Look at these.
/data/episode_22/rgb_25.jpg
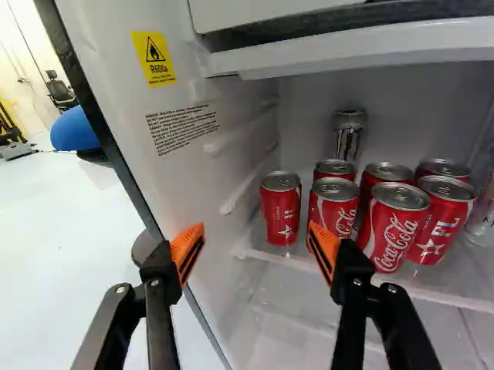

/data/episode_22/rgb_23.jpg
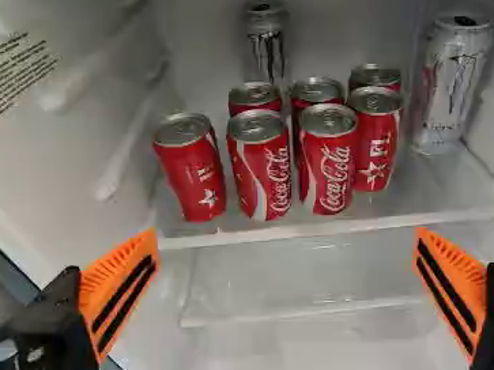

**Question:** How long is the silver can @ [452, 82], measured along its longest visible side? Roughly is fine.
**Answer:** 16 cm.

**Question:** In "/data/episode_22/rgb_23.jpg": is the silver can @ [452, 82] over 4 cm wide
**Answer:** Yes.

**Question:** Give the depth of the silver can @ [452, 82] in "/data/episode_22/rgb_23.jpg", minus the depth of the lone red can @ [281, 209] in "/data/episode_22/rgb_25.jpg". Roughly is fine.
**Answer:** 10 cm.

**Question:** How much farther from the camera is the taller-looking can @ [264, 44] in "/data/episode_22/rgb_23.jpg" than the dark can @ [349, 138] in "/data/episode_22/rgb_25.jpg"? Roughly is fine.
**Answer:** 8 cm.

